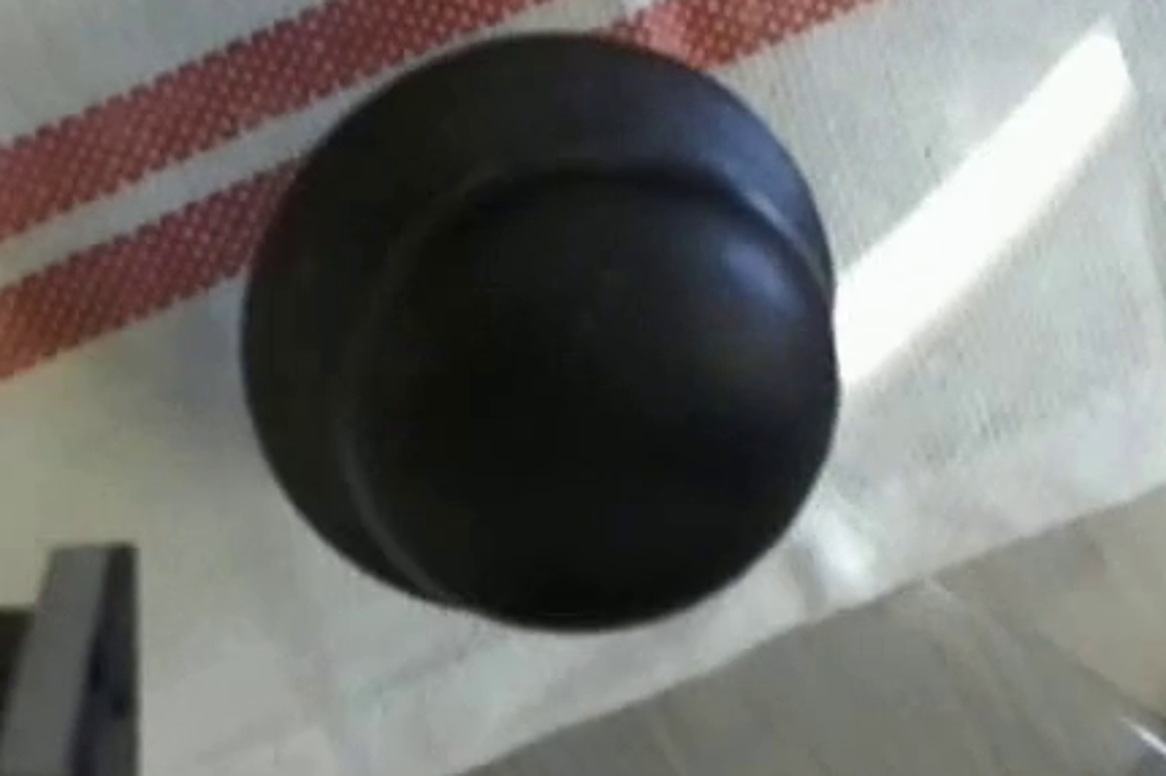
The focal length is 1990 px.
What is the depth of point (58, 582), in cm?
14.5
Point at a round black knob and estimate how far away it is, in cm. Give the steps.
Position in the image: (543, 278)
Opposite edges: (540, 36), (540, 625)
Size in pixels = 625 − 36 = 589 px
Real size ≈ 5.5 cm
Depth = focal length × real size ÷ size in pixels = 1990 × 5.5 ÷ 589 = 18.6 cm
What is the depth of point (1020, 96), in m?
0.229
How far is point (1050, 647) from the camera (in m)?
0.250
